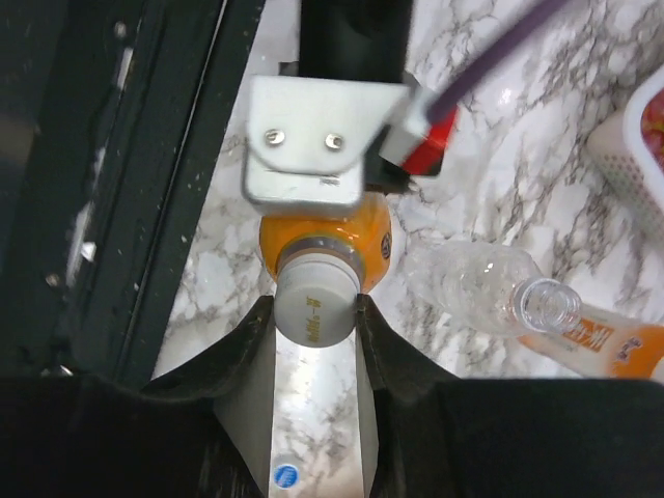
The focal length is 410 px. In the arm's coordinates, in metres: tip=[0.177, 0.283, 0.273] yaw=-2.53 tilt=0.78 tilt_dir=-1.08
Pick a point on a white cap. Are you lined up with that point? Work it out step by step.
White cap: pixel (316, 284)
Where the gripper would land if lowered straight down: (318, 304)
Error right in the picture ≈ -0.001 m
Error up in the picture ≈ 0.009 m
Picture right, in the arm's axes = (cos(yaw), sin(yaw)) = (cos(-2.53), sin(-2.53)) = (-0.819, -0.574)
Picture up, in the arm's axes = (-sin(yaw), cos(yaw)) = (0.574, -0.819)
Move = error right × picture right + error up × picture up = -0.001 × (-0.819, -0.574) + 0.009 × (0.574, -0.819) = (0.006, -0.007) m
Target = tip + move = (0.177, 0.283) + (0.006, -0.007) = (0.183, 0.276) m
Length of the move = √(0.006² + (-0.007)²) = 0.009 m
Lined up (within 0.02 m)? 0.009 < 0.02, so yes
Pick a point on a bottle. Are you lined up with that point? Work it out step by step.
Bottle: pixel (324, 261)
Where the gripper would land if lowered straight down: (318, 304)
Error right in the picture ≈ 0.002 m
Error up in the picture ≈ 0.015 m
Picture right, in the arm's axes = (cos(yaw), sin(yaw)) = (cos(-2.53), sin(-2.53)) = (-0.819, -0.574)
Picture up, in the arm's axes = (-sin(yaw), cos(yaw)) = (0.574, -0.819)
Move = error right × picture right + error up × picture up = 0.002 × (-0.819, -0.574) + 0.015 × (0.574, -0.819) = (0.007, -0.013) m
Target = tip + move = (0.177, 0.283) + (0.007, -0.013) = (0.184, 0.270) m
Length of the move = √(0.007² + (-0.013)²) = 0.015 m
Lined up (within 0.02 m)? 0.015 < 0.02, so yes
